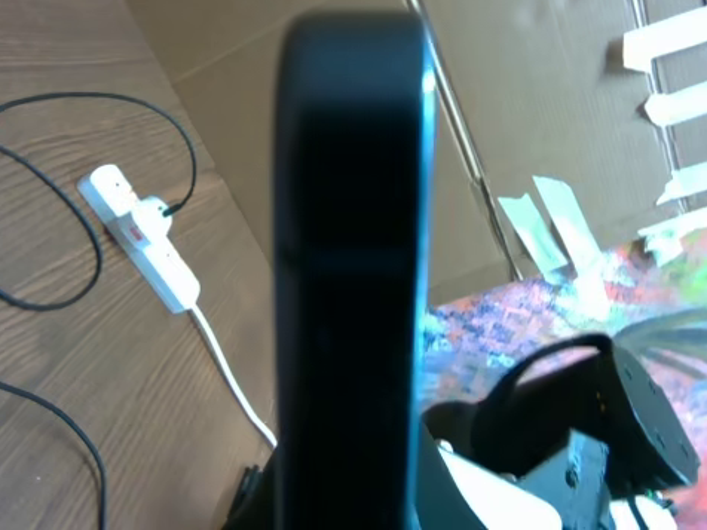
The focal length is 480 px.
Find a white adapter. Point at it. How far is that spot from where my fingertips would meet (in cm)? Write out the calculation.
Where the fingertips would meet: at (332, 434), depth ≈ 9.5 cm
White adapter: at (132, 217), depth ≈ 56.1 cm
Ahead = object depth - fingertip depth = 56.1 - 9.5 = 46.6 cm
Right of the fingertips ≈ -23.7 cm
Down from the fingertips ≈ -8.8 cm
Total distance = sqrt(ahead^2 + right^2 + down^2) = sqrt(46.6^2 + (-23.7)^2 + (-8.8)^2) = 53.0 cm
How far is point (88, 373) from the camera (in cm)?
48.4
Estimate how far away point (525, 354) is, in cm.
102.3
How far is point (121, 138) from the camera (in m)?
0.674
